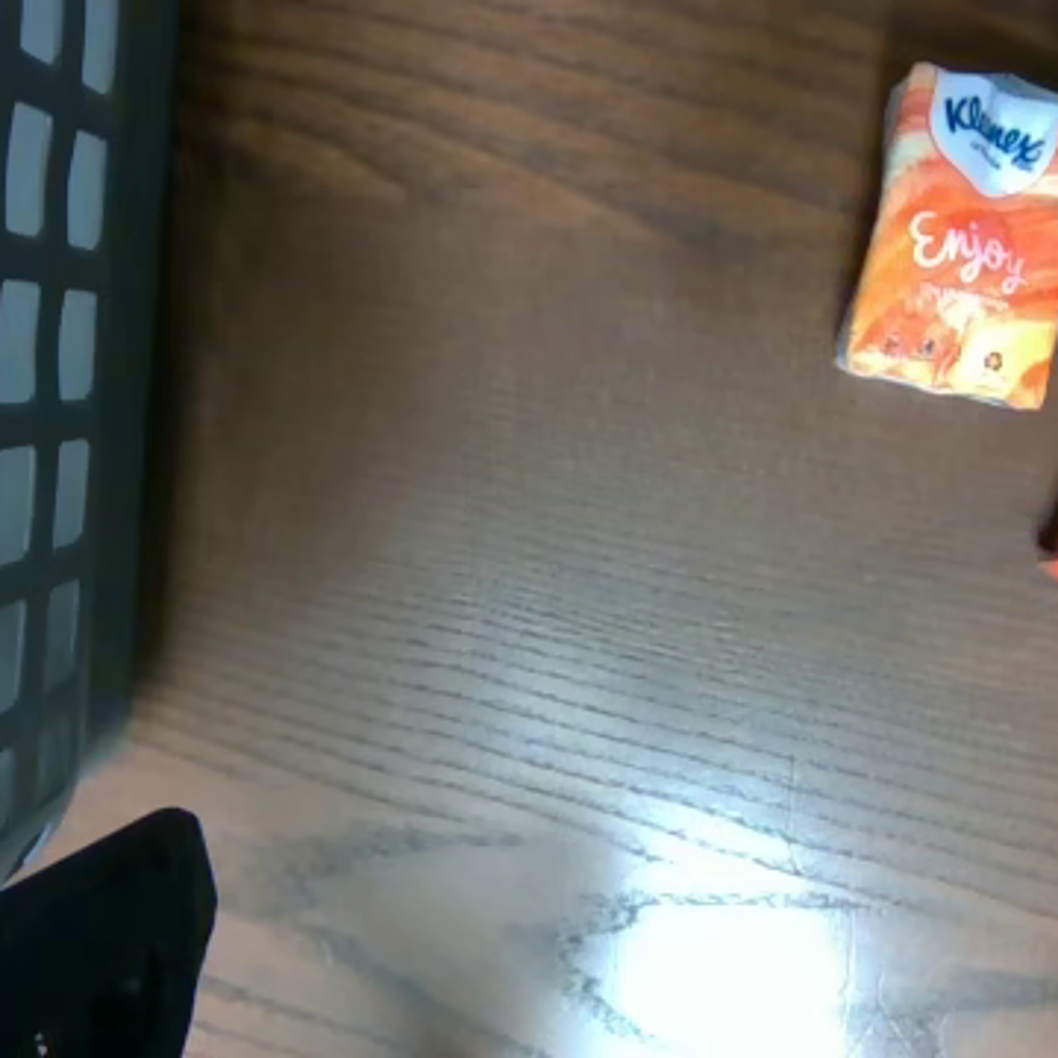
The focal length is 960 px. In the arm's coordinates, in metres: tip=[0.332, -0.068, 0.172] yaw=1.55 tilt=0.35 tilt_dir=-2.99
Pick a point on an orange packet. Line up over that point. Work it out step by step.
Orange packet: pixel (991, 145)
Where the gripper would land: (692, 575)
Offset right in the image ≈ 0.070 m
Offset up in the image ≈ 0.109 m
Image right, in the arm's axes = (cos(yaw), sin(yaw)) = (cos(1.55), sin(1.55)) = (0.021, 1.000)
Image up, in the arm's axes = (-sin(yaw), cos(yaw)) = (-1.000, 0.021)
Move = offset right * image right + offset up * image up = 0.070 * (0.021, 1.000) + 0.109 * (-1.000, 0.021) = (-0.108, 0.072) m
Goal = tip + move = (0.332, -0.068) + (-0.108, 0.072) = (0.224, 0.004) m
Length of the move = sqrt((-0.108)^2 + 0.072^2) = 0.130 m
Lined up before moving (within 0.02 m)? 0.130 >= 0.02, so no
